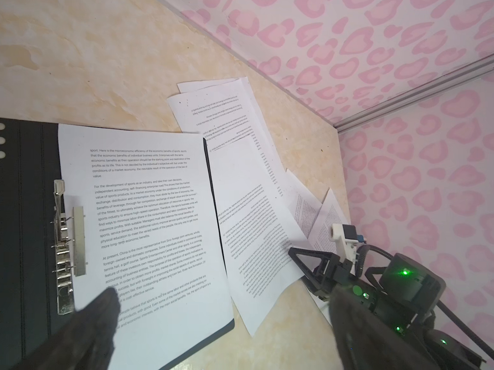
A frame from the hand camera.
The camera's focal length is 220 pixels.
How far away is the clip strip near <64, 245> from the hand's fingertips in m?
about 0.223 meters
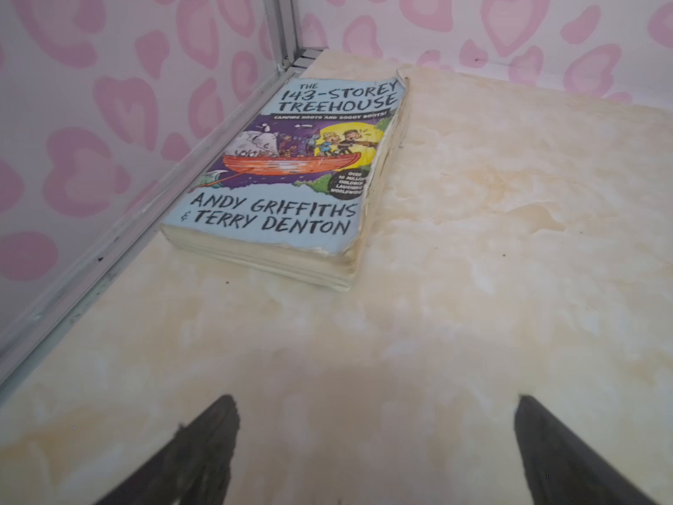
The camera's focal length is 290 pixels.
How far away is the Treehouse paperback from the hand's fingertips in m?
about 0.166 meters
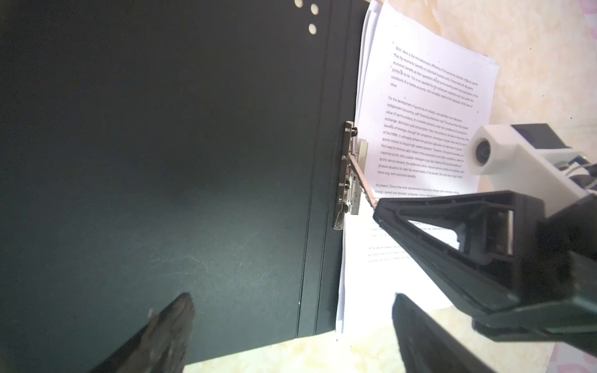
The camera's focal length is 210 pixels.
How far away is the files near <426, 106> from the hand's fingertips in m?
about 0.246 meters
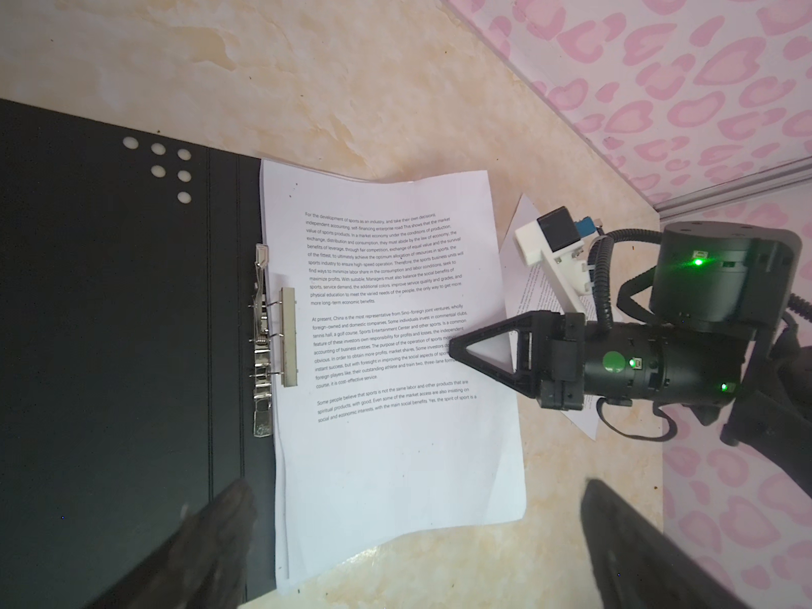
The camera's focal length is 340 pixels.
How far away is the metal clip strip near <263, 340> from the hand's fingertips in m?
about 0.200 meters
